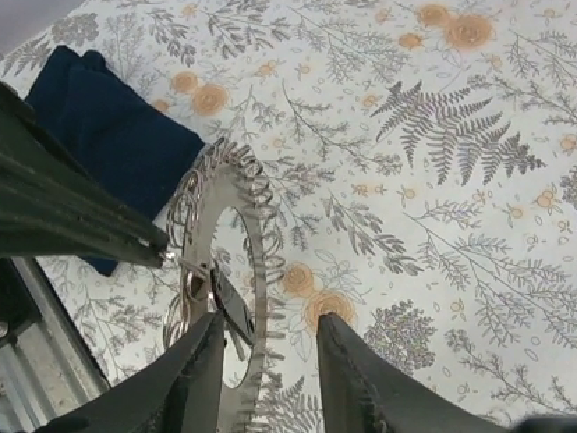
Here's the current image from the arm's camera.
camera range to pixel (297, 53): 58 cm.
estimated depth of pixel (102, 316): 48 cm.
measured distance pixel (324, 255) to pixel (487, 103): 21 cm.
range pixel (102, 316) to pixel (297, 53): 33 cm.
